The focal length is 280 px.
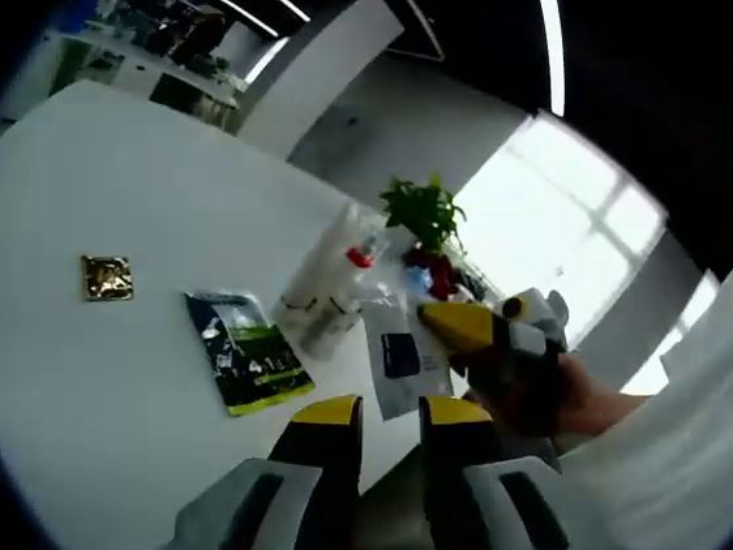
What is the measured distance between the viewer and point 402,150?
8.946ft

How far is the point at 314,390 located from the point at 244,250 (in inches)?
9.94

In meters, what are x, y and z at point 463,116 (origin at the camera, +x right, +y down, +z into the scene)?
(1.004, -1.692, 2.452)

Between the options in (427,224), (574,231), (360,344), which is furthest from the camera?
(574,231)

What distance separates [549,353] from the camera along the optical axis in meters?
0.17

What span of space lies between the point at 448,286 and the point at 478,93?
261.6cm

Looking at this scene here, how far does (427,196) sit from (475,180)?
65.04 inches

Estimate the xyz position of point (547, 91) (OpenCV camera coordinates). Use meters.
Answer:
(1.908, -2.011, 2.007)

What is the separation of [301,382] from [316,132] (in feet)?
11.68

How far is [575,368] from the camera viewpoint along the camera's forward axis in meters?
0.18

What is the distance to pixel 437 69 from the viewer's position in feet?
8.55

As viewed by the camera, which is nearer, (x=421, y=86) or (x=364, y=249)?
(x=364, y=249)

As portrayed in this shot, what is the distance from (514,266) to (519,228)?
1.142 feet

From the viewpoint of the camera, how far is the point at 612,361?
1.52 meters

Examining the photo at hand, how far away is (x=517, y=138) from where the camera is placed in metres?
2.20

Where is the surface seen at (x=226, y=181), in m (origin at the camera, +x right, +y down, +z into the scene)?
(-0.335, -0.220, 0.568)

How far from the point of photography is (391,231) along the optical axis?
107.5cm

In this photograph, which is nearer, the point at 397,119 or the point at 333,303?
the point at 333,303

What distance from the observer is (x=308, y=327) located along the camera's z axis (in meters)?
0.34

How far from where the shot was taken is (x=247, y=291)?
35.3 cm

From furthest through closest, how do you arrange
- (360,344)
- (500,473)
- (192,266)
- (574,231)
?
(574,231)
(360,344)
(192,266)
(500,473)

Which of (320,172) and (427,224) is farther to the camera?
(320,172)

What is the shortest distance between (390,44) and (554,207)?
2.93m
